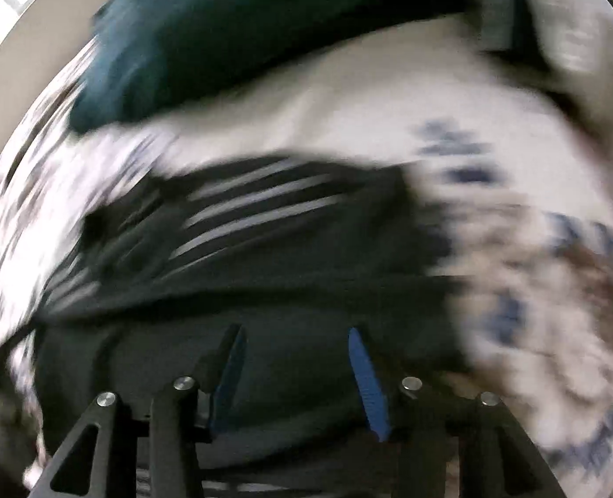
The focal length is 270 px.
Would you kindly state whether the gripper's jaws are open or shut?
Open
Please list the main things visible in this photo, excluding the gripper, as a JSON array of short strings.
["black garment with white stripes", "dark teal cushion-like item", "patterned fabric"]
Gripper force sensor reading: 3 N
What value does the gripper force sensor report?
3 N
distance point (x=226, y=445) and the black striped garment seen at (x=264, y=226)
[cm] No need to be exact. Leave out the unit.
18
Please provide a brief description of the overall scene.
A dark garment with white stripes lies on a pale fabric surface with a brown and blue pattern. A dark teal, cushion-like item rests beyond it, and the black jaws of a gripper are visible in the foreground. The image is somewhat blurred.
